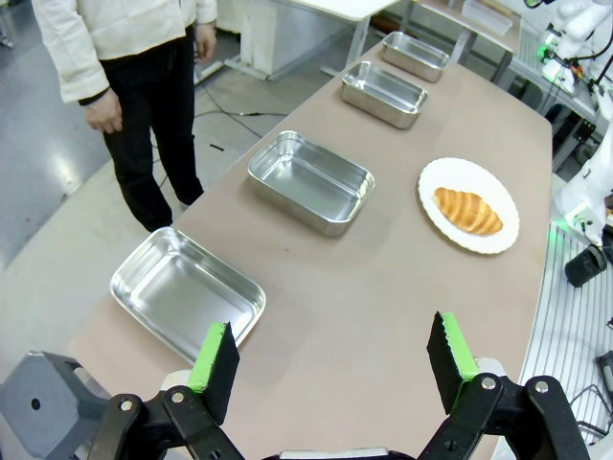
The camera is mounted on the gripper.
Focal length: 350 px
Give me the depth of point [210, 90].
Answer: 207.5cm
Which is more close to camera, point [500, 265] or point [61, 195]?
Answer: point [500, 265]
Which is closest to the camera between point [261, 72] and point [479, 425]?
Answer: point [479, 425]
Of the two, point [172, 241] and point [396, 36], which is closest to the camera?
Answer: point [172, 241]
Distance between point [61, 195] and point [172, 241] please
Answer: 156.9cm
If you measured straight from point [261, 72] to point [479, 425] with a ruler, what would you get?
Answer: 242.6cm
